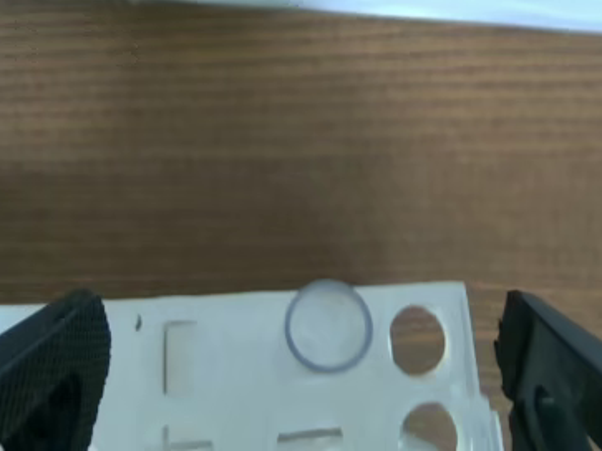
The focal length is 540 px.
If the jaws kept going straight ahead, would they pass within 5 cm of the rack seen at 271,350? Yes
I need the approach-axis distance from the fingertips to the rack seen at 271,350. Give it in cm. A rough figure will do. About 2 cm
